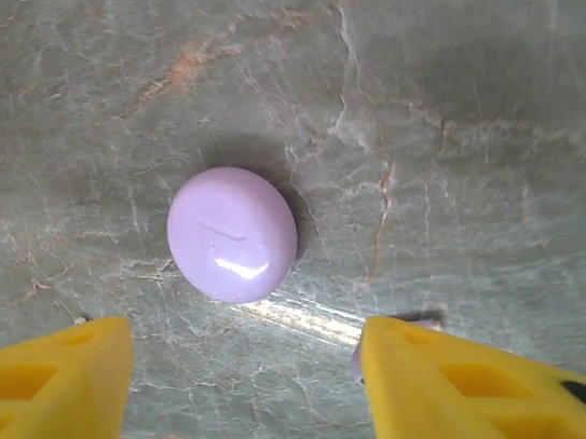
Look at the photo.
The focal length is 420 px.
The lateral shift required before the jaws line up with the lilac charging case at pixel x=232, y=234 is 0.005 m to the left.
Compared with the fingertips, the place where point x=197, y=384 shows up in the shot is lower.
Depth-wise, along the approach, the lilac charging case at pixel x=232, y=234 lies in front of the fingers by 0.049 m.
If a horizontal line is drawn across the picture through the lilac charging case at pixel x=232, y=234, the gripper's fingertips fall below it.
